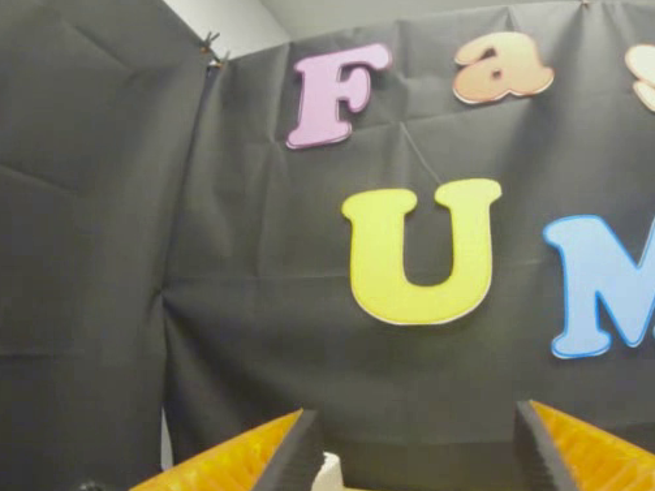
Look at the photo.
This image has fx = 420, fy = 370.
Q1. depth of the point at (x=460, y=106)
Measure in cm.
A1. Looks like 94.7 centimetres.

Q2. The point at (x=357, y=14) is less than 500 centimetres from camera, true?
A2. yes

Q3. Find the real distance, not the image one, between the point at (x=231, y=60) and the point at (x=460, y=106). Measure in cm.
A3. Around 89.6 centimetres, point to point.

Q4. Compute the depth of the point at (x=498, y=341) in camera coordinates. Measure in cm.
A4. I'd estimate 77.0 centimetres.

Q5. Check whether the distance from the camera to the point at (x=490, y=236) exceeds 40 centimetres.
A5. yes

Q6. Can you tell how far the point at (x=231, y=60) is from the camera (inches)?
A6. The depth is 53.9 inches.

